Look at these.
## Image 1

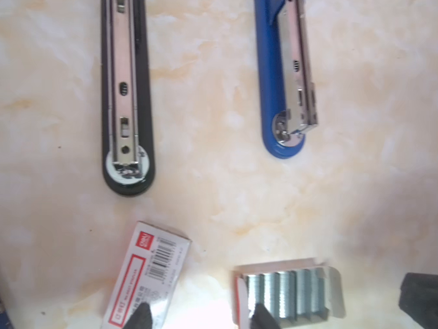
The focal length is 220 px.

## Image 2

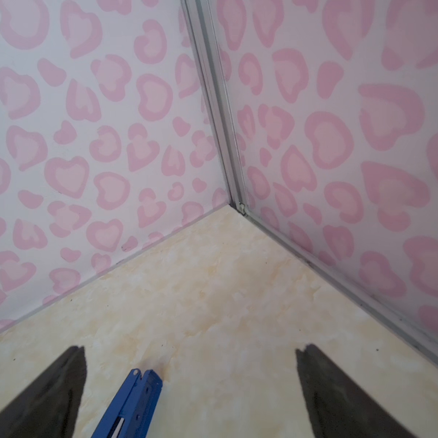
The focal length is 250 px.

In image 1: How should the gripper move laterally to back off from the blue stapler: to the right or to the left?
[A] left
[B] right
A

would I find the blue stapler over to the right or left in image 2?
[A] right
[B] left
B

